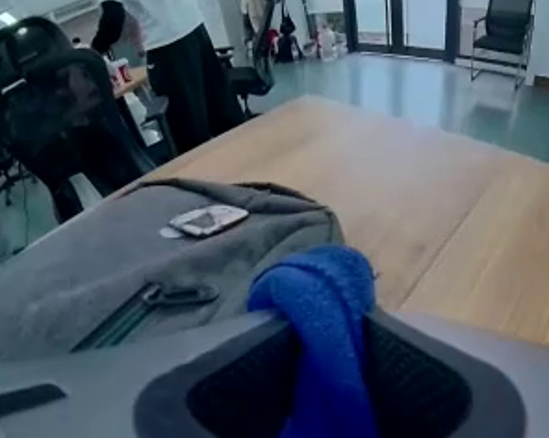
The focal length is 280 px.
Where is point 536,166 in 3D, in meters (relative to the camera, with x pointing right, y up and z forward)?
(0.375, 0.063, 0.292)

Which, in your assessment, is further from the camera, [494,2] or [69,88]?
[494,2]

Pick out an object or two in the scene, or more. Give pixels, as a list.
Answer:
- blue cloth (321, 327)

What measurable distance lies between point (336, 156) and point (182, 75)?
1067 millimetres

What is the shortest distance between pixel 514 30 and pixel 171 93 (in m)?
3.14

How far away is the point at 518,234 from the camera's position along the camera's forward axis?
0.24 m

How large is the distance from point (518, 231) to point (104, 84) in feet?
3.40

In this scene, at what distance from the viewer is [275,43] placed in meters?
3.98

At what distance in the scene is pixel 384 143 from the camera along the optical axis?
16.48 inches

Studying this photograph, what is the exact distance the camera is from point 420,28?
2756mm

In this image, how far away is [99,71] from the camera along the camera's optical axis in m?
0.72

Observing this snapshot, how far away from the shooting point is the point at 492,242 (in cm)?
24.5

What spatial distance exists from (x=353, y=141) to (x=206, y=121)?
3.683 ft

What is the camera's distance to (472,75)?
2.30 meters

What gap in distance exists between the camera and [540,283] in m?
0.20

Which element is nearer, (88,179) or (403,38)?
(88,179)

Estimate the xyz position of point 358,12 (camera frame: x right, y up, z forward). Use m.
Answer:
(1.159, 3.028, 3.287)

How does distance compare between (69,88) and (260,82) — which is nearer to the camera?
(69,88)
